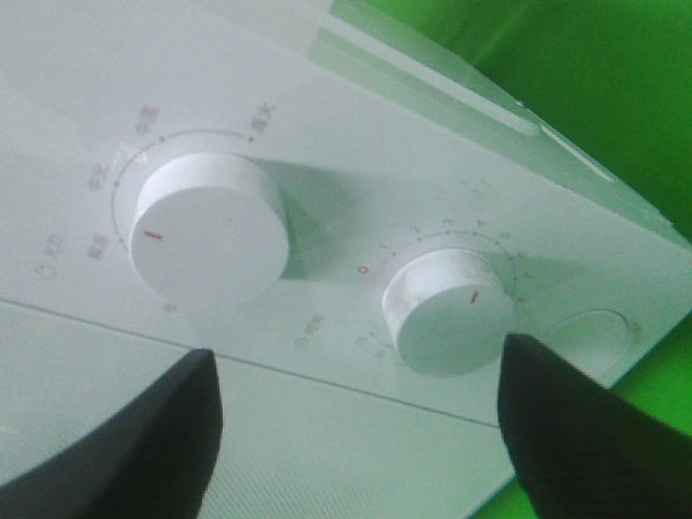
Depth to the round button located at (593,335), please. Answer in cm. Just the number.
18.2

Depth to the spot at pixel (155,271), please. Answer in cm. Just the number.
13.2

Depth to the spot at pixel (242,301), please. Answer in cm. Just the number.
13.9

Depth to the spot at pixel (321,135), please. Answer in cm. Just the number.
13.2

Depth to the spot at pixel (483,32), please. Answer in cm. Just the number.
44.0

